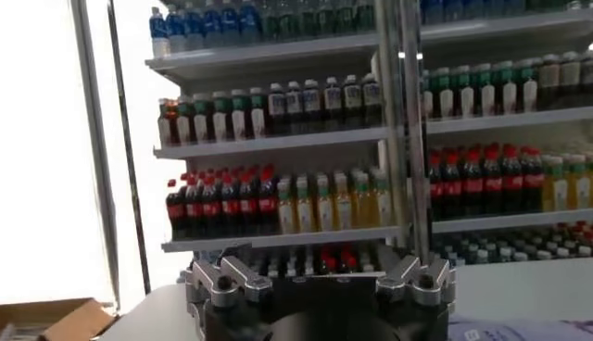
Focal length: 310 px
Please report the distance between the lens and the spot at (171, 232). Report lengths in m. 1.180 meters
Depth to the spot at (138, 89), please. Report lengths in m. 1.718 meters
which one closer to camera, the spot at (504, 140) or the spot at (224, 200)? the spot at (224, 200)
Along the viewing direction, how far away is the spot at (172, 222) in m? 1.171 meters
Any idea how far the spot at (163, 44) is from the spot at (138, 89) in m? 0.672 meters
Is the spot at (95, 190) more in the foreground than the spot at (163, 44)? no
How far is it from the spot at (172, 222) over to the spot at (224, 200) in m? 0.227 meters
